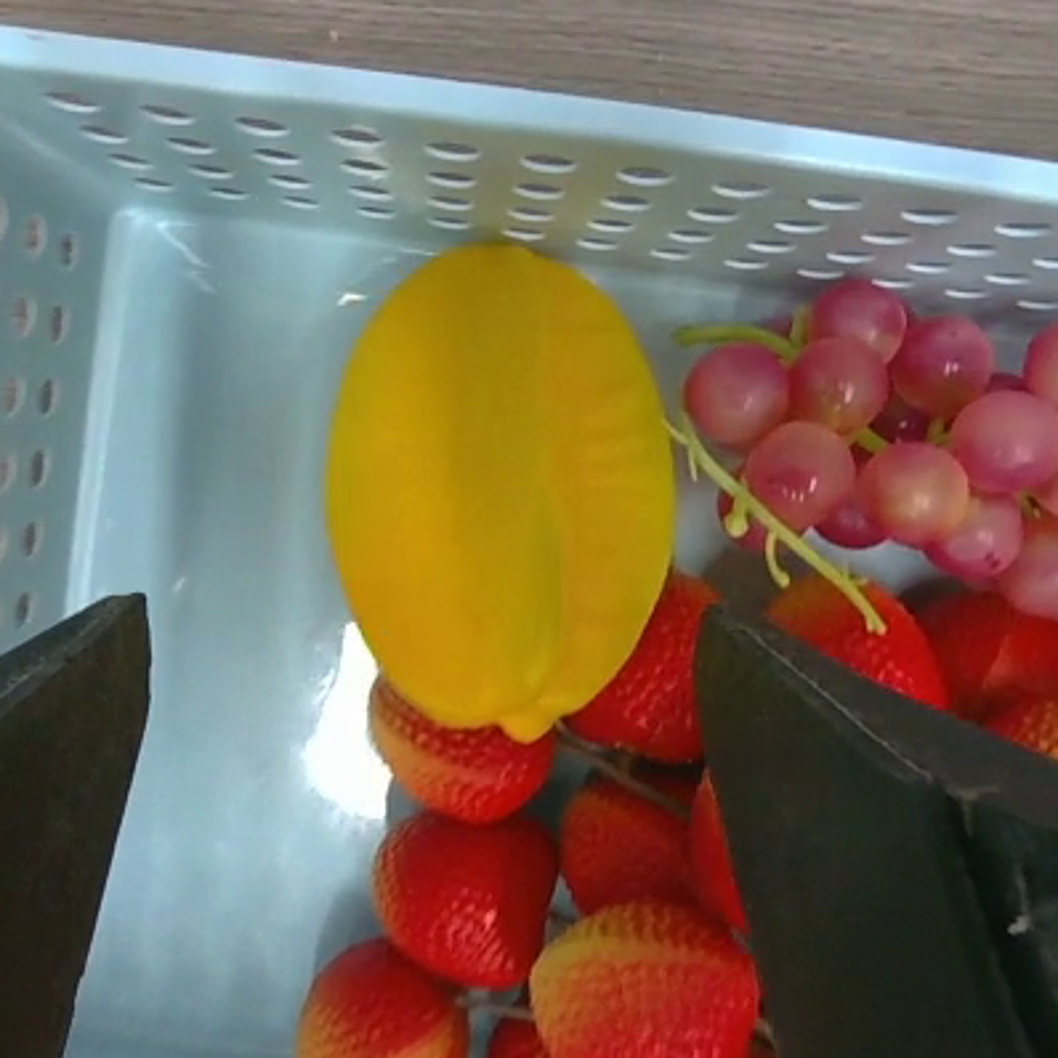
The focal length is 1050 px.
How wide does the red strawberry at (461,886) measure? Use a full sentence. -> A gripper closing on the red strawberry at (461,886) needs an opening of about 3.5 cm.
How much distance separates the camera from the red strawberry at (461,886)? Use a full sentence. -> In camera coordinates, the red strawberry at (461,886) has a depth of 20.5 cm.
